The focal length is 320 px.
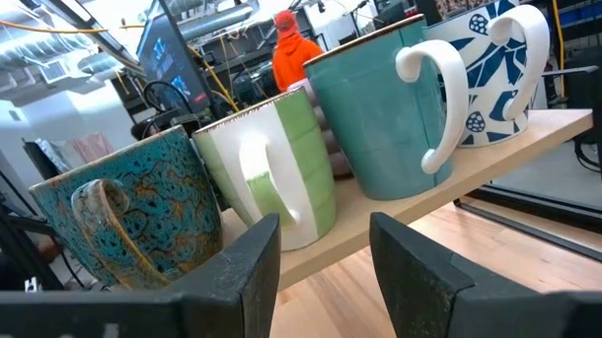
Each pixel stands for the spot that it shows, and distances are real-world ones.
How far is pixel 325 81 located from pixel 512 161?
159 mm

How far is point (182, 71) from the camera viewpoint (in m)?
1.13

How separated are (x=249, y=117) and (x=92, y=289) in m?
0.75

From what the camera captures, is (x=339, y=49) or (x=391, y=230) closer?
(x=391, y=230)

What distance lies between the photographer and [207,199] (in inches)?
9.03

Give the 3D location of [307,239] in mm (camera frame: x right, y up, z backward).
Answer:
(5, -52, -233)

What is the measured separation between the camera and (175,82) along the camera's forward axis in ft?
3.94

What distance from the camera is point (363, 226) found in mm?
230

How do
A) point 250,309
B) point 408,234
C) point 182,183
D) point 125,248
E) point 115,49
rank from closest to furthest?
point 250,309
point 408,234
point 125,248
point 182,183
point 115,49

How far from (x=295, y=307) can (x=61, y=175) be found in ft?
1.07

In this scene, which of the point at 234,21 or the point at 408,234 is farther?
the point at 234,21

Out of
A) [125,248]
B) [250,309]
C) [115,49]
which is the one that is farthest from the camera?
[115,49]

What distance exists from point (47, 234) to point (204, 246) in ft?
2.01

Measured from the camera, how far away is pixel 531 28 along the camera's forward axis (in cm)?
21.3

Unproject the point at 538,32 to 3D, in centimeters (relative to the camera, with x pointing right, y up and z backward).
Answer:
(15.9, 9.2, -21.3)

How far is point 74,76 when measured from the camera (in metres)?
3.90

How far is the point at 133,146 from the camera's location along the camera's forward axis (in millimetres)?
187

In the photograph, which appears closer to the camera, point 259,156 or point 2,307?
point 2,307

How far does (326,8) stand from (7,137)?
14.983 feet

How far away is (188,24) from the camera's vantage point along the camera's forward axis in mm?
4463

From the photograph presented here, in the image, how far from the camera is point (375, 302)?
0.37m

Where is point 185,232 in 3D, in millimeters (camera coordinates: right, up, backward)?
(-76, -41, -207)

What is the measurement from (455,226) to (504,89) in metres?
0.24
